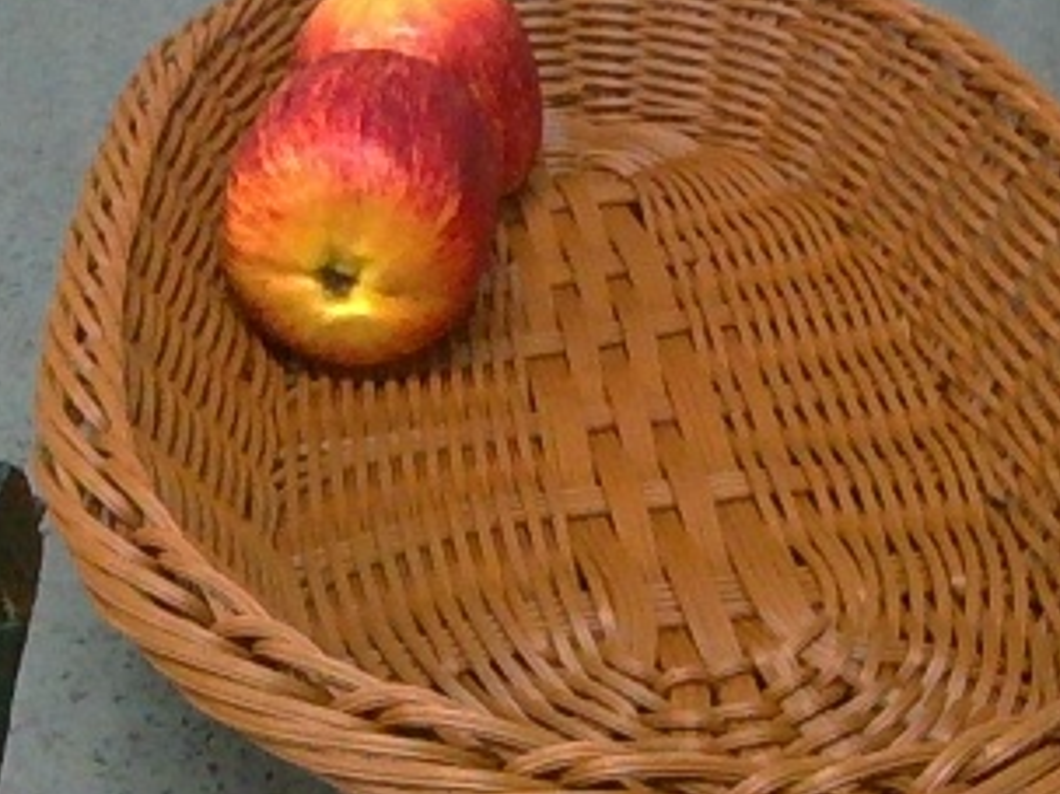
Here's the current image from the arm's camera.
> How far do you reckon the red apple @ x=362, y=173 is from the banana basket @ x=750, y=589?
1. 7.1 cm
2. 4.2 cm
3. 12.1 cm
3
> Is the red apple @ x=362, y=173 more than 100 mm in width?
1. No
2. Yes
1
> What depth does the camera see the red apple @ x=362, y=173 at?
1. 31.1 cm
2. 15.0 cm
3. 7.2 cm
1
